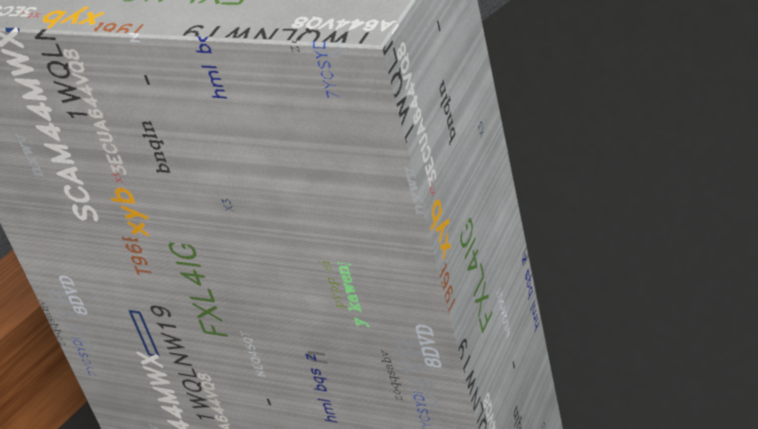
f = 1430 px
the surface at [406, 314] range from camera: 16.2 inches.
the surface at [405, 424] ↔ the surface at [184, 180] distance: 4.1 inches.
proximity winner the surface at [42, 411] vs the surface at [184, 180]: The surface at [184, 180].
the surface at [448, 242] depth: 15.7 inches.
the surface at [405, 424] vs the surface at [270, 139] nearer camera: The surface at [270, 139].
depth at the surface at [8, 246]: 76.1 inches.
